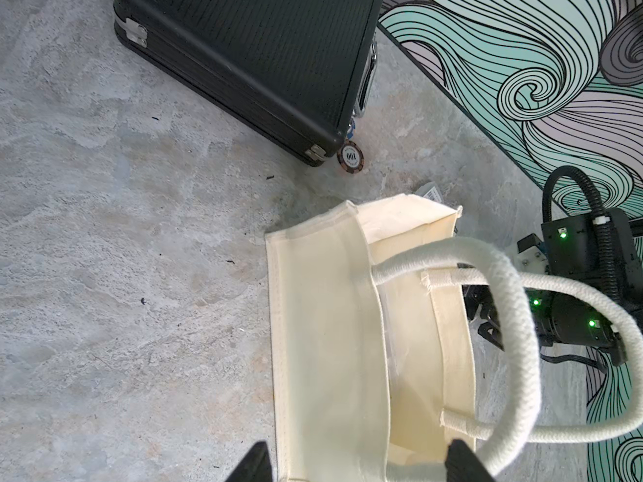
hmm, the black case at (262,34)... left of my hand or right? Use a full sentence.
To center on the black case, the arm must translate left.

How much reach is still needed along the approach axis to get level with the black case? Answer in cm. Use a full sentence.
Counting only the direction the gripper points, the black case is ahead of the jaw tips by 30.5 cm.

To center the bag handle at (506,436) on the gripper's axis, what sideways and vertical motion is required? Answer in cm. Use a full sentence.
It's 5.8 cm to the right and 2.7 cm down in the gripper's frame.

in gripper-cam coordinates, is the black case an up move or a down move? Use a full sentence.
To aim directly at the black case, the end effector must shift, in its own camera frame, up.

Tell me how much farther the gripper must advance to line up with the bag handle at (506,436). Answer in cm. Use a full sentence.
In the gripper's forward direction, the gap from the tips to the bag handle at (506,436) measures 2.4 cm.

